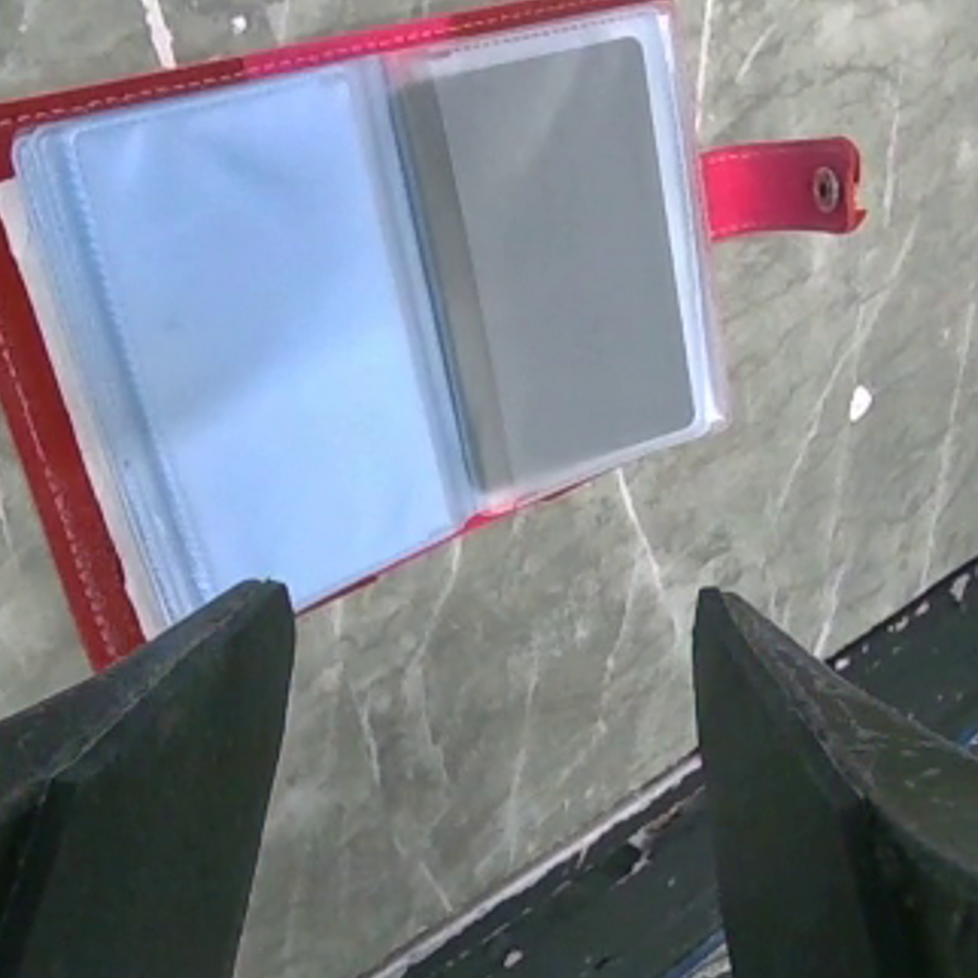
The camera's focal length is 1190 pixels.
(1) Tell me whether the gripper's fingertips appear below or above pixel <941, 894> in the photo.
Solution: above
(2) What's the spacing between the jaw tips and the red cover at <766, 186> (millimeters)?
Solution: 161 millimeters
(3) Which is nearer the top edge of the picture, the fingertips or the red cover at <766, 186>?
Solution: the red cover at <766, 186>
